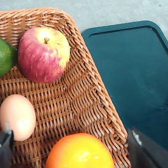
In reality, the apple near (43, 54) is 6.9 centimetres wide.
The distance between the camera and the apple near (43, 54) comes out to 34.6 centimetres.
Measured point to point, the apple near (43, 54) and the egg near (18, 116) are 8.3 centimetres apart.
